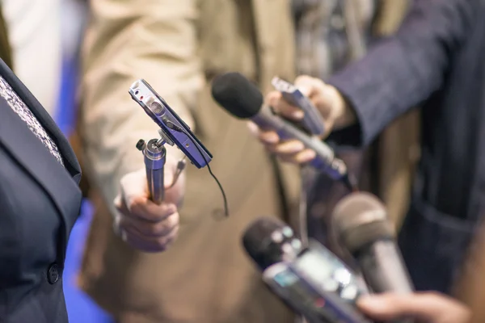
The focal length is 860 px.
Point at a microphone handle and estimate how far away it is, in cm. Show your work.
Pixel: (309, 142)
Opposite edges: (259, 111), (352, 187)
Apparent size = √((352 - 259)² + (187 - 111)²) = 120 px
Real size ≈ 15.6 cm
Distance from the camera = focal length × real size / apparent size = 860 × 15.6 / 120 = 111.8 cm
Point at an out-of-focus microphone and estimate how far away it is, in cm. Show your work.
Pixel: (265, 118)
Opposite edges: (215, 79), (356, 184)
Apparent size = √((356 - 215)² + (184 - 79)²) = 176 px
Real size ≈ 21.5 cm
Distance from the camera = focal length × real size / apparent size = 860 × 21.5 / 176 = 105.1 cm
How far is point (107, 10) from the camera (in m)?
1.167
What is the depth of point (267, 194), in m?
1.380
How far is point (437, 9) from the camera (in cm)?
140.0
